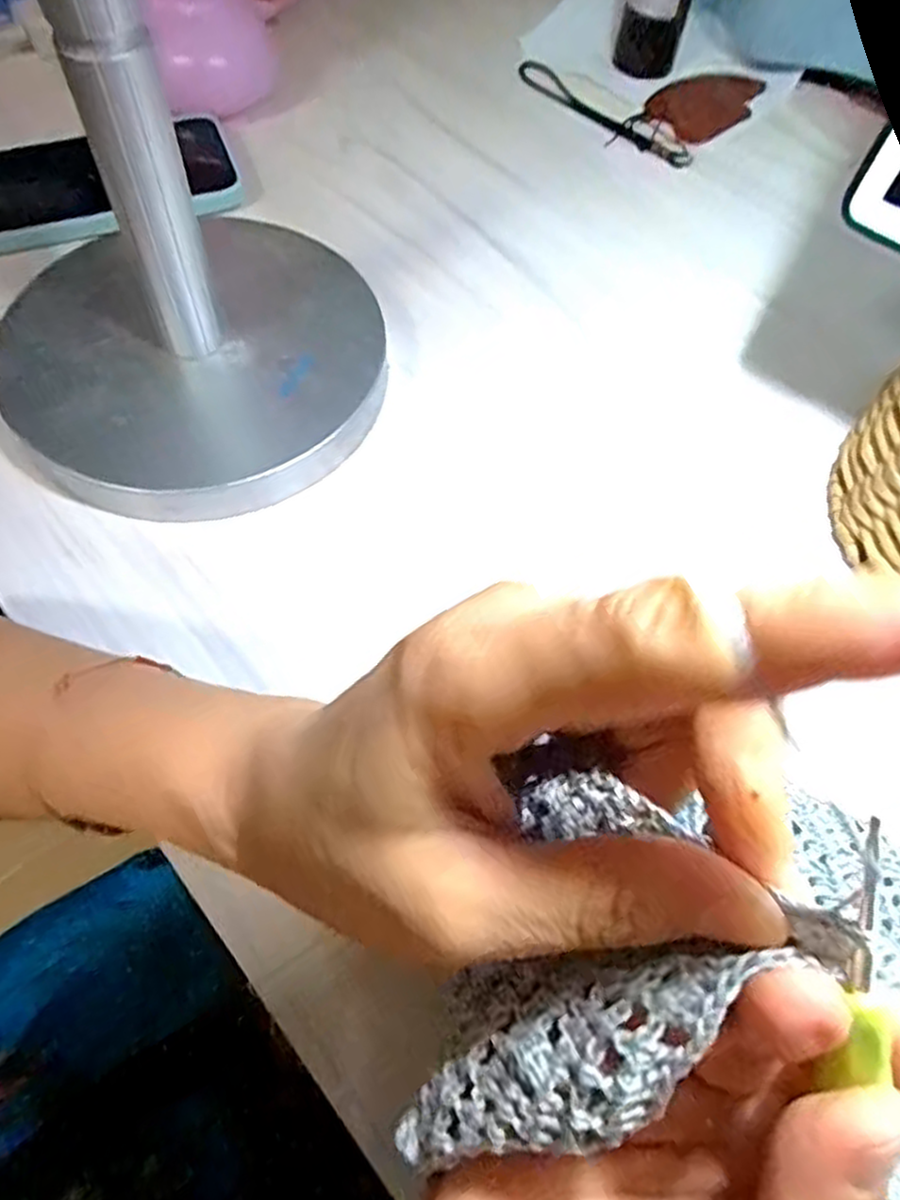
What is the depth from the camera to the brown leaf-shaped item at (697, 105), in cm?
50.5
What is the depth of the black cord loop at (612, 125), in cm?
49.4
